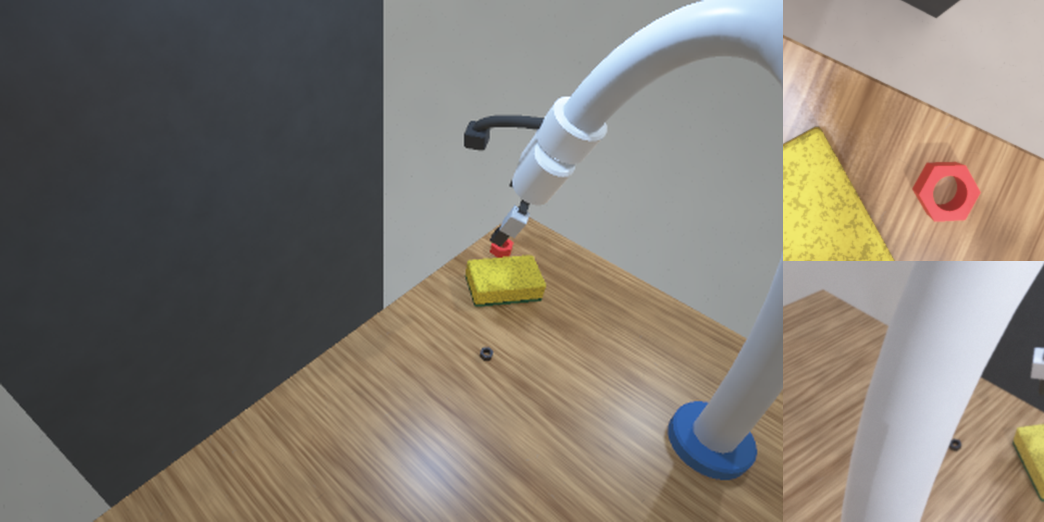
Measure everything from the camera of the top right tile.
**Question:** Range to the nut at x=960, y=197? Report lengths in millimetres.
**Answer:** 239 millimetres.

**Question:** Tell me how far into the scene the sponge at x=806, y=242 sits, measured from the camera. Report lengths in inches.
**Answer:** 7.6 inches.

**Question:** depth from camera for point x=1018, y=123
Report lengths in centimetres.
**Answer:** 122.9 centimetres.

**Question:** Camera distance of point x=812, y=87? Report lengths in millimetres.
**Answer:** 223 millimetres.

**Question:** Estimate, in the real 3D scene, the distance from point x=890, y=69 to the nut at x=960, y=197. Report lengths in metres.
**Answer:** 0.915 metres.

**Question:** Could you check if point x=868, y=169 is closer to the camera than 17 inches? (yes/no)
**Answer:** Yes.

